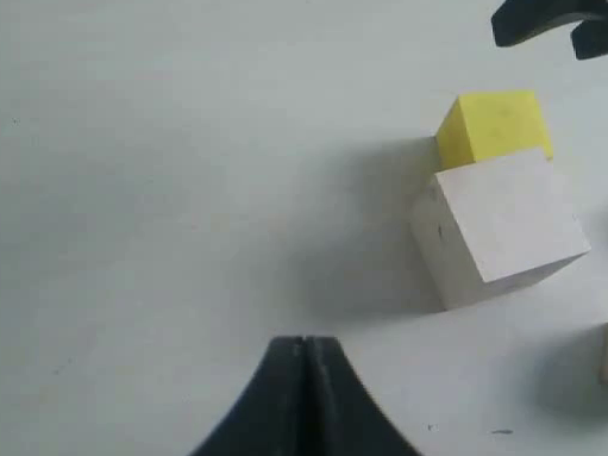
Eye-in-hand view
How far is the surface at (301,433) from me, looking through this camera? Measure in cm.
roughly 9.7cm
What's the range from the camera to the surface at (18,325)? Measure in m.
roughly 0.415m
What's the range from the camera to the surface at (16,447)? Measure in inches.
roughly 15.2in
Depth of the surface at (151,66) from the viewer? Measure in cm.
roughly 50.7cm
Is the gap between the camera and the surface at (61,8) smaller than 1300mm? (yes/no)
yes
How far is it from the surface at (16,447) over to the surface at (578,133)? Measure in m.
roughly 0.500m
